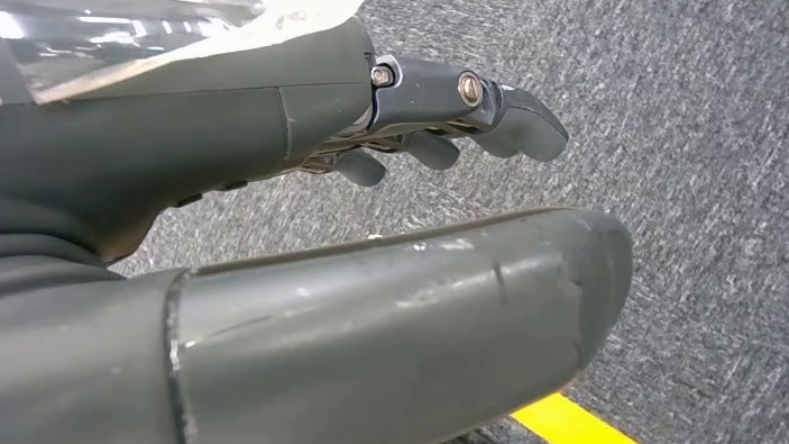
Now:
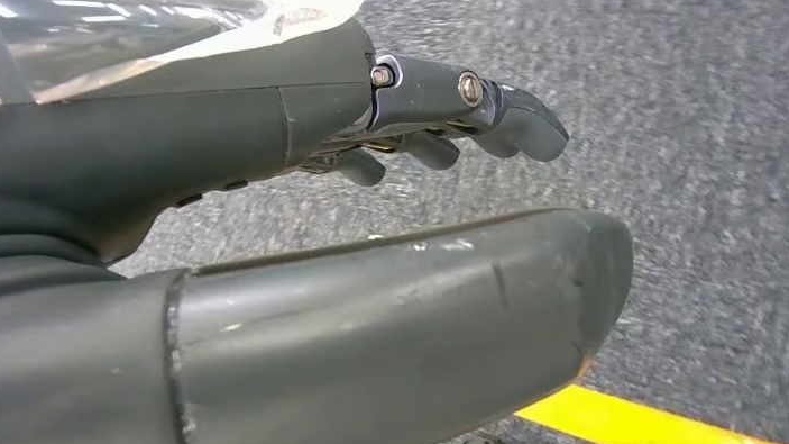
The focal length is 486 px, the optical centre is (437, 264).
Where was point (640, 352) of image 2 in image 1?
[611, 369]
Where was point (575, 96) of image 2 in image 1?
[623, 95]
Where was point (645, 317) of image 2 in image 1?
[626, 338]
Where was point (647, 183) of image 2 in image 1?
[667, 207]
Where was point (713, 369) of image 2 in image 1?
[674, 404]
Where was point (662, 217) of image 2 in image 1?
[672, 246]
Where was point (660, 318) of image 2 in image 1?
[639, 343]
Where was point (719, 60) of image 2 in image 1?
[781, 99]
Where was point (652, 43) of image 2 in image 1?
[718, 61]
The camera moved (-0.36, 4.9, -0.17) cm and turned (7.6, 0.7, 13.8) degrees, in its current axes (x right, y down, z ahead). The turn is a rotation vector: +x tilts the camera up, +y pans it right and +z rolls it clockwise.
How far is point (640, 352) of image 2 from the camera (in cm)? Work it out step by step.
Match in image 1: (611, 369)
Lens distortion: small
Corrected for the turn = (611, 369) rotated by (-7.6, -0.7, -13.8) degrees = (638, 392)
Shift in y = 392 - 352 = 40 px
Pixels from centre = 392 - 264 = 128 px
Depth = (focal length * move down - pixels from centre * move ahead) / shift = (486 * 4.9 - 128 * (-0.17)) / 40 = (2381.4 - (-21.76)) / 40 = 2403.16 / 40 = 60.1 cm
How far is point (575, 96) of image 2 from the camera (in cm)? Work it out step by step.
Match in image 1: (623, 95)
Lens distortion: small
Corrected for the turn = (623, 95) rotated by (-7.6, -0.7, -13.8) degrees = (573, 128)
Shift in y = 128 - 96 = 32 px
Pixels from centre = 128 - 264 = -136 px
Depth = (focal length * move down - pixels from centre * move ahead) / shift = (486 * 4.9 - (-136) * (-0.17)) / 32 = (2381.4 - 23.12) / 32 = 2358.28 / 32 = 73.7 cm
